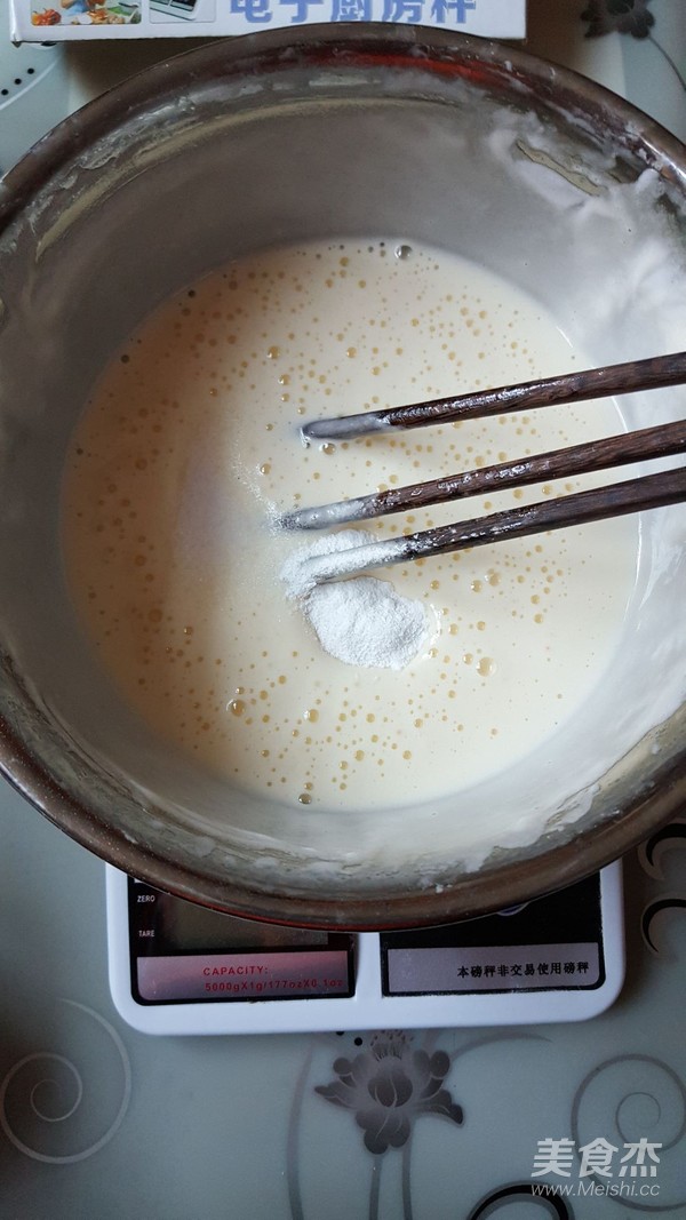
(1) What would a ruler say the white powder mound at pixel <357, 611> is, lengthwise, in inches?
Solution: 2.0 in.
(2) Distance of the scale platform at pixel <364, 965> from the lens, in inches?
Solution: 19.4 in.
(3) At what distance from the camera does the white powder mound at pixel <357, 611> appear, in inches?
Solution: 19.2 in.
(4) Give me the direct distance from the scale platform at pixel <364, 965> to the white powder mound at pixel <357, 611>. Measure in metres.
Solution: 0.114 m.
